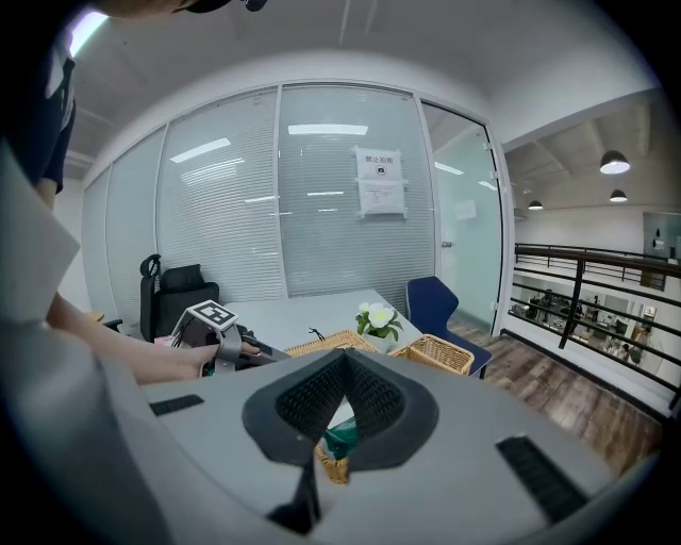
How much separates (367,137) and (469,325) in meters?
2.362

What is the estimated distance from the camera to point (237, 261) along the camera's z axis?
94.8 cm

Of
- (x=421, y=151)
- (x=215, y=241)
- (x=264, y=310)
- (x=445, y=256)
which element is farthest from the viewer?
(x=445, y=256)

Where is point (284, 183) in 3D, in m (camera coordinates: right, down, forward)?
(-0.386, -0.565, 0.932)

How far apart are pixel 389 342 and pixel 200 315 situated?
1.322ft

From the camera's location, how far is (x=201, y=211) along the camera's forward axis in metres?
0.870

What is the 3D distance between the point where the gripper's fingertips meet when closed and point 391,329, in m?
0.328

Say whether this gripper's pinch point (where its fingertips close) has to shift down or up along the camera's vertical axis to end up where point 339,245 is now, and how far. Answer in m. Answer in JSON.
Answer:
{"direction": "up", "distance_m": 0.218}

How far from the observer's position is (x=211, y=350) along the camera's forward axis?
0.528ft

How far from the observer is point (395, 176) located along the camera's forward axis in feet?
3.291

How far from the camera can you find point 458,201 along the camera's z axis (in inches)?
68.09

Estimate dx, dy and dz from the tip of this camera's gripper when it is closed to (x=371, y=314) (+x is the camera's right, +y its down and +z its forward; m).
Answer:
(0.075, 0.054, 0.278)

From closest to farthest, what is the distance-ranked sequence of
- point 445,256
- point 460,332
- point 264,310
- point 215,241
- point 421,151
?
point 264,310
point 215,241
point 421,151
point 460,332
point 445,256

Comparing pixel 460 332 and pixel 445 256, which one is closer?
pixel 460 332

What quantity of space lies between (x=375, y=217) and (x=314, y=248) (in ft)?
1.477

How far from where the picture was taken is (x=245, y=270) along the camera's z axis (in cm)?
96.2

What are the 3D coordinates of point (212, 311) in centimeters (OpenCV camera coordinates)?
(-20.2, 6.2, 20.2)

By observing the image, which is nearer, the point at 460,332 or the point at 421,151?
the point at 421,151

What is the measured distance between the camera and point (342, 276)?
1.056 m

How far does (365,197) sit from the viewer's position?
1000 millimetres

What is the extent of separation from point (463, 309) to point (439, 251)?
1.329 meters

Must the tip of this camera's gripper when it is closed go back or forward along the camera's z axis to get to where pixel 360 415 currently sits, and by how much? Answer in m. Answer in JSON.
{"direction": "back", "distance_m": 0.025}

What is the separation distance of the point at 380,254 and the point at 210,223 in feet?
3.926

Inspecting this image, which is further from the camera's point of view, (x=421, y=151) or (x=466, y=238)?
(x=466, y=238)

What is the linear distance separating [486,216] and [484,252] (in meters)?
0.409

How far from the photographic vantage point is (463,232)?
175.2 centimetres

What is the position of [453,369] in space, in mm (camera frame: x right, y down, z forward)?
(188, 170, 219)
